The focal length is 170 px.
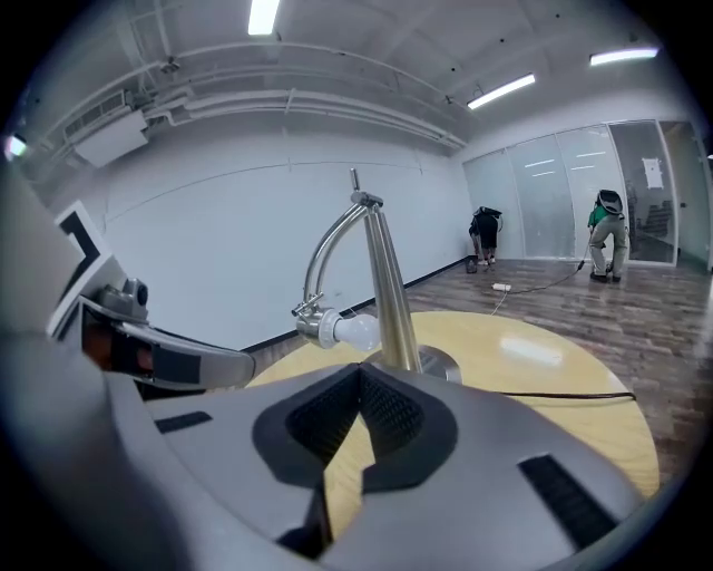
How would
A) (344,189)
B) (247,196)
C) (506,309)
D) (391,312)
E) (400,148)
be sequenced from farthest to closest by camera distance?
1. (400,148)
2. (344,189)
3. (247,196)
4. (506,309)
5. (391,312)

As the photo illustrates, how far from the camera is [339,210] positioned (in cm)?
223.8

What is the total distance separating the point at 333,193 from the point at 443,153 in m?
3.228

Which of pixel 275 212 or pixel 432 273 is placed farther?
pixel 432 273

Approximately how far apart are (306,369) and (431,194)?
371.3cm

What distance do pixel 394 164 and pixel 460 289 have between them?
2.387 m

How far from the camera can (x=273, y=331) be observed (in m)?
1.957

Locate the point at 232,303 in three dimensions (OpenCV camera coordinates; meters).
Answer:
(-1.494, 0.273, 1.722)

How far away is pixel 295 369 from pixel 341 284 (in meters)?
2.039

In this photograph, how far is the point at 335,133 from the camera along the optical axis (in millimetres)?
2099

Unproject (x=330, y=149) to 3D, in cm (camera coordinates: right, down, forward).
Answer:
(-40.2, -193.1, 209.1)

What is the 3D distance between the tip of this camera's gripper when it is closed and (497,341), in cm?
28.3

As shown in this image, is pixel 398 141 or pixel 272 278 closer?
pixel 272 278

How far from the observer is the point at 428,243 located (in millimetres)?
3048

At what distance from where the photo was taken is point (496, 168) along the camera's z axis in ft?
8.441

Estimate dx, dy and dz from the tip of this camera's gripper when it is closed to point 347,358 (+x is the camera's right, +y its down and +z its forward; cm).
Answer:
(-1.4, 9.8, 20.3)

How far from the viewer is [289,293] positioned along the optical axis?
2.026 meters

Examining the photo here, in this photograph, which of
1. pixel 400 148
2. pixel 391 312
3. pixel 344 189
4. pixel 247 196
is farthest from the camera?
pixel 400 148

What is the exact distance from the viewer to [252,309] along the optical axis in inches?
72.12

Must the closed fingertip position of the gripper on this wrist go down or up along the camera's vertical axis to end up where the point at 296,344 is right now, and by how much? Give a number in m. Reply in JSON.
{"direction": "down", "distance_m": 0.699}

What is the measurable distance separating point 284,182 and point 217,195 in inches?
33.49

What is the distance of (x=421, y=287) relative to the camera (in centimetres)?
276.6

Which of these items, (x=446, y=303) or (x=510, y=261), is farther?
(x=510, y=261)

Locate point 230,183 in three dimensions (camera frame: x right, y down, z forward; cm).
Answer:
(-155.8, -119.3, 158.7)

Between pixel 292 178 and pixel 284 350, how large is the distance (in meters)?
2.137

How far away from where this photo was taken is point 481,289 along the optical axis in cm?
201.7

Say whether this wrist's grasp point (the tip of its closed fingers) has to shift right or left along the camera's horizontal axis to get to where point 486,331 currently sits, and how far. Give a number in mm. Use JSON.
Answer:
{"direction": "right", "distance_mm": 250}
